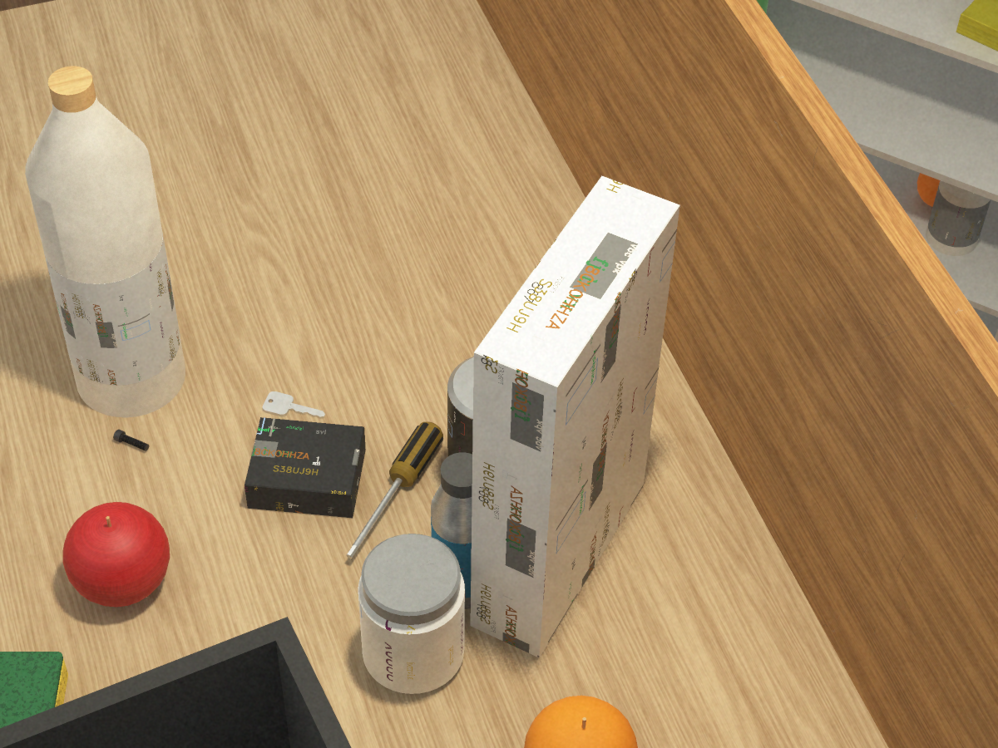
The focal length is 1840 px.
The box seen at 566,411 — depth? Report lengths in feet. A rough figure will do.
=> 4 ft
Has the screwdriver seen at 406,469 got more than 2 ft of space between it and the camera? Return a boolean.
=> True
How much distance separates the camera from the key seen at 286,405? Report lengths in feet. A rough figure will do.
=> 5 ft
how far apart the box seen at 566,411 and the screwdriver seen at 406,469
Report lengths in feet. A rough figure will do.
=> 1 ft
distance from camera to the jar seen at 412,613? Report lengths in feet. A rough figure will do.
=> 4 ft
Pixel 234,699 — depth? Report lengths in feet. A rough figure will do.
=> 4 ft
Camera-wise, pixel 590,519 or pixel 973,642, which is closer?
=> Pixel 973,642
